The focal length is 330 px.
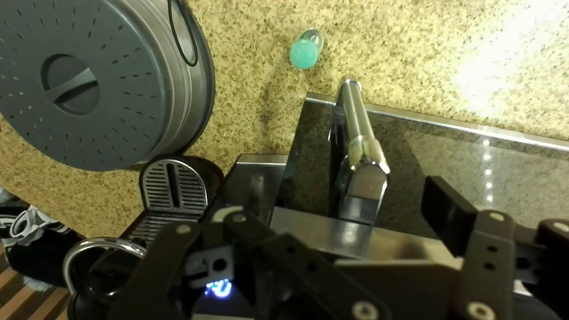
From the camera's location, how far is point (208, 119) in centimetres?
43.6

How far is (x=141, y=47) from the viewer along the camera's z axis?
0.324 meters

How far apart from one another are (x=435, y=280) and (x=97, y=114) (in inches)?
14.89

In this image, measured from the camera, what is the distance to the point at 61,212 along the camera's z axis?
543 millimetres

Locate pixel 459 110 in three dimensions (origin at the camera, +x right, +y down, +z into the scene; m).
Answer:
(0.208, -0.061, 0.391)

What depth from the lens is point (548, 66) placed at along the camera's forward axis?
35.9cm

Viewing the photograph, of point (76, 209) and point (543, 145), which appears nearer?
point (543, 145)

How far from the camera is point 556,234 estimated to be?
111 mm

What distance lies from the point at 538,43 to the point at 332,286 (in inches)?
16.08

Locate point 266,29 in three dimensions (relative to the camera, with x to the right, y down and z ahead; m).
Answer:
(-0.023, -0.153, 0.380)

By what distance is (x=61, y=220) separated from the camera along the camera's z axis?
1.808 ft

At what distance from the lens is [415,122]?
0.382 m

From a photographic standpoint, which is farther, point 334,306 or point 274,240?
point 274,240

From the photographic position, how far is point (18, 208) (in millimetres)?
775

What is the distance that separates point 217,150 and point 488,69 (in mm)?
348

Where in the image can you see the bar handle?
(358, 119)

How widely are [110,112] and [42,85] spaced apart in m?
0.078

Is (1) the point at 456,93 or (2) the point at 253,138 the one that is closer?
(1) the point at 456,93
